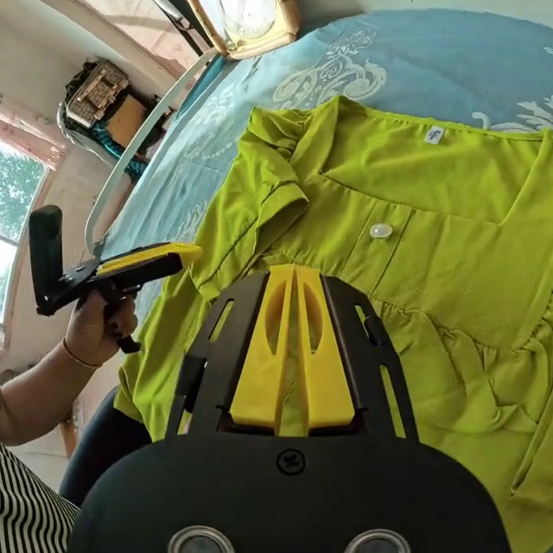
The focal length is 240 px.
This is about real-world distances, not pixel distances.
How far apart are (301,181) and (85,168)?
3523 millimetres

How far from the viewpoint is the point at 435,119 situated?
250 millimetres

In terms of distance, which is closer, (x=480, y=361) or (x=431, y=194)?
(x=480, y=361)

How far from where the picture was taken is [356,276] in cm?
25.7

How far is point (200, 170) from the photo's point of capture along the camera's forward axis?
0.574 m

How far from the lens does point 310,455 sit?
4.6 cm

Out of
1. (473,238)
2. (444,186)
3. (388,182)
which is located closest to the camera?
(473,238)

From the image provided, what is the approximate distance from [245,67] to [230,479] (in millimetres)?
1033

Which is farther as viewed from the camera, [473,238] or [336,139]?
[336,139]

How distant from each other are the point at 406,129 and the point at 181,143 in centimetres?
72.7

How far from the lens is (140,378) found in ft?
1.346

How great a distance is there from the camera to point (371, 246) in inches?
10.11

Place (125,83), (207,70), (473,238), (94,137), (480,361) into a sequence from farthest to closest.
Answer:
(94,137) > (125,83) > (207,70) > (473,238) > (480,361)

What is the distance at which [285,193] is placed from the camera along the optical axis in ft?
1.022

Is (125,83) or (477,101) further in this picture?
(125,83)

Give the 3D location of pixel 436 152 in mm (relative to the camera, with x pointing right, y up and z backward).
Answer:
(196, 154, -234)

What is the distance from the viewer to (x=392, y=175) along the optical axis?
26.1 cm

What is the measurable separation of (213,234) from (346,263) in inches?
9.52

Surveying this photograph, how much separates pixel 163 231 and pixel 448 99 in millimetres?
657

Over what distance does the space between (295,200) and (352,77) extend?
1.047 feet

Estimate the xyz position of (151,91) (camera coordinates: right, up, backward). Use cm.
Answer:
(-127.8, 182.7, -181.0)

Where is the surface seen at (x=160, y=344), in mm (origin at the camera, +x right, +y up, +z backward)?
(-212, -122, -402)

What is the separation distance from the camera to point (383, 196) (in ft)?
0.874
